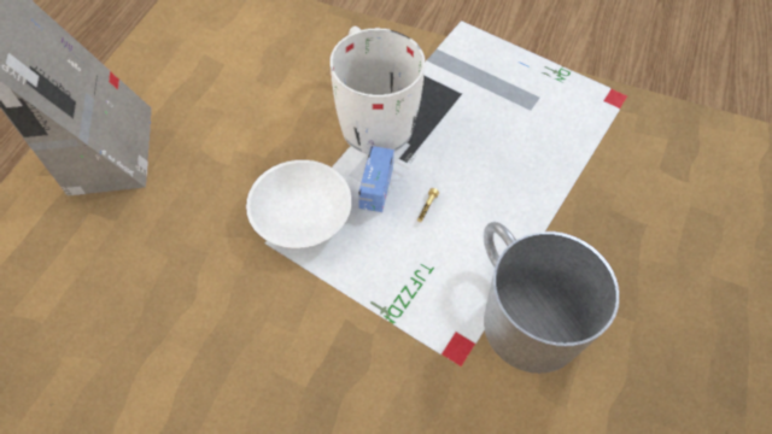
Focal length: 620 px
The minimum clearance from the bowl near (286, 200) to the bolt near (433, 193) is 3 inches.
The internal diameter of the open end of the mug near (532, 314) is 4 inches.
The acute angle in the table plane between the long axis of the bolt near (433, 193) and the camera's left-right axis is 65 degrees.
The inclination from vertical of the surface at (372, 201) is 0 degrees.
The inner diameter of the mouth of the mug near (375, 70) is 3 inches.
